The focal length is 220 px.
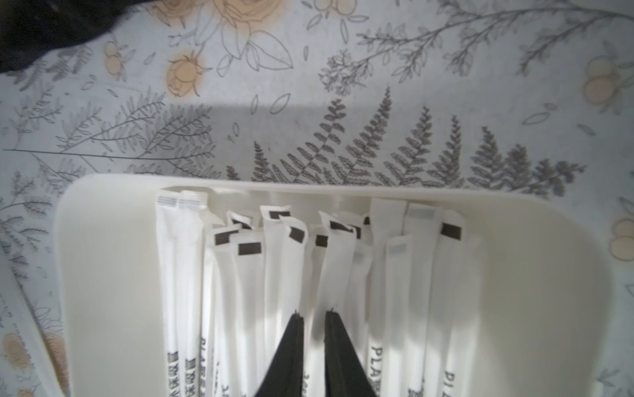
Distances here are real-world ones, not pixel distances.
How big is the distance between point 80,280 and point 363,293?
0.410 ft

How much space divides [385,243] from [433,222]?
0.02 meters

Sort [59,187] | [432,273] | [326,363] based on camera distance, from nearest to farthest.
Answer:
[326,363], [432,273], [59,187]

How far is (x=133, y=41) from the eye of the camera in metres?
0.12

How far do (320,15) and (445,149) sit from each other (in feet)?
0.26

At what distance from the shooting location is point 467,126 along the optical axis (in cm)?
9.4

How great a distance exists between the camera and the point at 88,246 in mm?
97

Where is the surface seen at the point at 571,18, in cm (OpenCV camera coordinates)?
(9.8, -6.4, 8.4)

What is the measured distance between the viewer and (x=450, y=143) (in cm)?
9.6

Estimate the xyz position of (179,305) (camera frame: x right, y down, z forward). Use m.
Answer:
(-0.071, 0.053, 0.118)

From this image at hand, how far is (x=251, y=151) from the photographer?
4.47 inches

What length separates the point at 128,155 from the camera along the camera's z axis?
0.420ft

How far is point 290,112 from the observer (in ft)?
0.35

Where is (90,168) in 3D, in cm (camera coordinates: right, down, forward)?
(-13.5, -1.7, 13.4)

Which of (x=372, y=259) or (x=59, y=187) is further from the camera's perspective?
(x=59, y=187)

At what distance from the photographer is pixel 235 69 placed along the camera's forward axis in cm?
11.0

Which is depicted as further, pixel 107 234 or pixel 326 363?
pixel 107 234

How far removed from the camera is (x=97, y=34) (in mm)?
117

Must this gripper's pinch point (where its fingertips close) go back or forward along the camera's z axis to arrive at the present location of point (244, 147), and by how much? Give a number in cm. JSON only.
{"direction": "forward", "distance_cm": 1.9}

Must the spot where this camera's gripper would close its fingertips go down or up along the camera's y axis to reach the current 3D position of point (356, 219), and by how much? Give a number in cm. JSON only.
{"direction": "up", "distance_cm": 4.2}

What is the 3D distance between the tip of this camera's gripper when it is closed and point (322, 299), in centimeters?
1.1

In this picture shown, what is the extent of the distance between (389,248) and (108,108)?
16.8 cm

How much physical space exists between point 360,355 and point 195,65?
0.513 ft

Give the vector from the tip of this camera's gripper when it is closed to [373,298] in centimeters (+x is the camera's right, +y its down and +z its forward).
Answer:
(2.7, -0.8, 0.6)

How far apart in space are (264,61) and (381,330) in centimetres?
13.0

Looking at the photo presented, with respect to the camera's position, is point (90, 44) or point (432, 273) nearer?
point (432, 273)

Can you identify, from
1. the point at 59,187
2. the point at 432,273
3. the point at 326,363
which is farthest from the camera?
the point at 59,187
